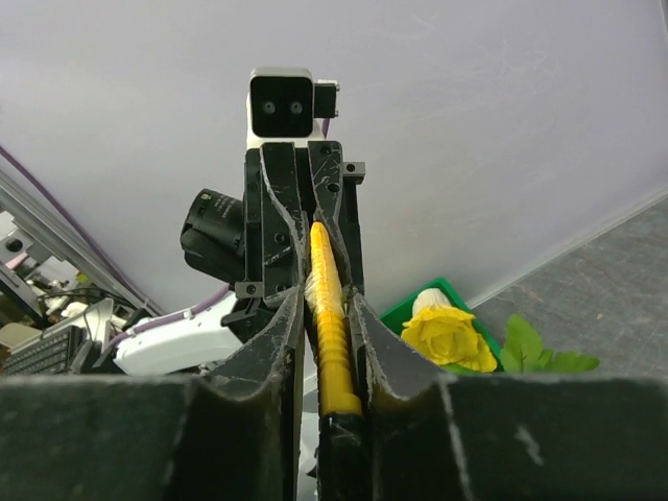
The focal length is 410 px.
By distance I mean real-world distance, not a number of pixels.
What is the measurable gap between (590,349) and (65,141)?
33.61 inches

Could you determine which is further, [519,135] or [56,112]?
[519,135]

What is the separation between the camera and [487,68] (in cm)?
63.5

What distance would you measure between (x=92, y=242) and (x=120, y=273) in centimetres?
7.5

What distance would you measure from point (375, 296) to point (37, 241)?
624mm

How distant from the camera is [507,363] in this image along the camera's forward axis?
1.794 feet

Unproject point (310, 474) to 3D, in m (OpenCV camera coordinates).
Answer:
(-0.027, 0.280, 0.508)

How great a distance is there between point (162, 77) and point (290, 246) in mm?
515

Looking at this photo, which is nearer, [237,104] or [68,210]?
[237,104]

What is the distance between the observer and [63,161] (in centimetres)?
65.5

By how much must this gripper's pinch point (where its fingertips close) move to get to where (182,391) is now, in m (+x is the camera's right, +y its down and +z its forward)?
(-0.011, -0.005, -0.112)

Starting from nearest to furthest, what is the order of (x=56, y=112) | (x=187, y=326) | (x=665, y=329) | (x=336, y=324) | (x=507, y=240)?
(x=336, y=324)
(x=187, y=326)
(x=665, y=329)
(x=56, y=112)
(x=507, y=240)

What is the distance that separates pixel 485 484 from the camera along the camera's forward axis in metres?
0.030

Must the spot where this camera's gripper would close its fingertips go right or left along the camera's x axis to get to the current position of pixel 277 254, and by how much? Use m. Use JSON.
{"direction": "left", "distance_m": 0.028}

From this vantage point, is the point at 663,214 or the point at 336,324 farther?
the point at 663,214

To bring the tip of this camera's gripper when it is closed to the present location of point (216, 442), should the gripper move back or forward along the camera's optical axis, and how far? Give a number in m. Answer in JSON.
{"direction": "back", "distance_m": 0.108}

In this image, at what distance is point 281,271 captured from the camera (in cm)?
22.2

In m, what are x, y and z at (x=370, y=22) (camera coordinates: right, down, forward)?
(0.055, -0.334, 0.592)

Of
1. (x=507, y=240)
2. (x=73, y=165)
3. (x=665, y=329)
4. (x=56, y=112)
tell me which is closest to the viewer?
(x=665, y=329)

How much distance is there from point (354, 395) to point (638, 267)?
2.319ft

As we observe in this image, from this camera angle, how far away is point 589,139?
27.68 inches

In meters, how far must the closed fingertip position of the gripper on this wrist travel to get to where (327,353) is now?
0.041

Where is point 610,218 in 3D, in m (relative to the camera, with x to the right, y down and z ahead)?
(0.503, -0.059, 0.730)

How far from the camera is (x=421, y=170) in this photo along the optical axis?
2.327ft

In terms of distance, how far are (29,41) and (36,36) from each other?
1.3 cm

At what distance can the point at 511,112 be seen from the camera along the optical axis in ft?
2.203

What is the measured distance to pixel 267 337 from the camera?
0.102 meters
